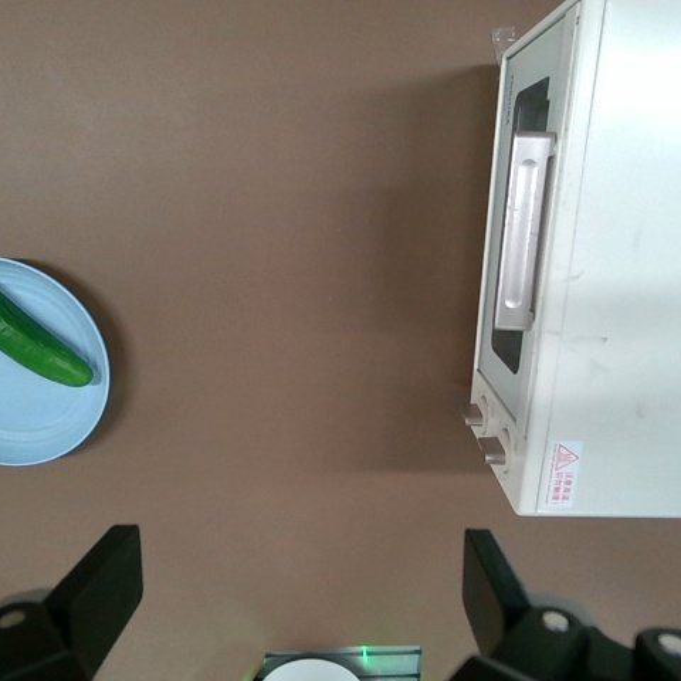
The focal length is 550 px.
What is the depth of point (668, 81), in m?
0.328
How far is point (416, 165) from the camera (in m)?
0.540
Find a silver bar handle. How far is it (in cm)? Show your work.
Pixel: (531, 148)
Edges: (510, 329), (534, 132)
Apparent size = √((534 - 510)² + (329 - 132)²) = 198 px
Actual size ≈ 13.3 cm
Depth = focal length × actual size / apparent size = 550 × 13.3 / 198 = 36.9 cm
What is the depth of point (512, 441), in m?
0.429
